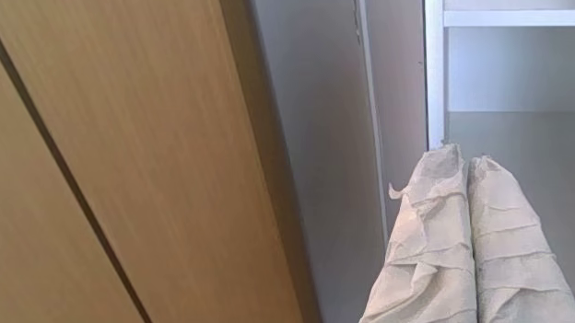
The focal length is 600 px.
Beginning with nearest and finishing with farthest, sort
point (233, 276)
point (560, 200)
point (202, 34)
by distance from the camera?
point (202, 34) < point (233, 276) < point (560, 200)

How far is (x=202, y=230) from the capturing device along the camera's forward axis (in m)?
0.53

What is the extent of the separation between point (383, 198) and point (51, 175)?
307 millimetres

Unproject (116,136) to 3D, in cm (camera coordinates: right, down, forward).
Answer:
(-12.4, -1.7, 48.2)

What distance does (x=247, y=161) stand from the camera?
0.47m

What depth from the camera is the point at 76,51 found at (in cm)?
44.0

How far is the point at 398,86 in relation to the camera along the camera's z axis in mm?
551

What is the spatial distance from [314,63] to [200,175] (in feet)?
0.47

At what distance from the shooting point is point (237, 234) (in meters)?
0.53

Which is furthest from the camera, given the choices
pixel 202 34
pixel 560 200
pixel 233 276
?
pixel 560 200

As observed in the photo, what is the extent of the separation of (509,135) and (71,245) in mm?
864

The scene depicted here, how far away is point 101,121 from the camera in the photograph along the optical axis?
0.47m

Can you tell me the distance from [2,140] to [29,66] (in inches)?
3.19

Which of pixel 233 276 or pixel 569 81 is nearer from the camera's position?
pixel 233 276

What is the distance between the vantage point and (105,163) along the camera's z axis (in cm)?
50.1

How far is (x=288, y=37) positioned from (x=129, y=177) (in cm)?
17.4

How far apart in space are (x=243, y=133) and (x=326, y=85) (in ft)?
0.42

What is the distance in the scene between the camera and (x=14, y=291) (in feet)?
2.10

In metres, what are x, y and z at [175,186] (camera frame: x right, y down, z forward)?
(-0.086, 0.021, 0.503)

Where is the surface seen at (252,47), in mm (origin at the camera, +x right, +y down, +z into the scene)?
(-23, -83, 459)

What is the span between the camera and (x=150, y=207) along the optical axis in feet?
1.72

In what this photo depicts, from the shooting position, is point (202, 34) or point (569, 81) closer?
point (202, 34)

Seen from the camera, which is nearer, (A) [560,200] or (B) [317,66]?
(B) [317,66]
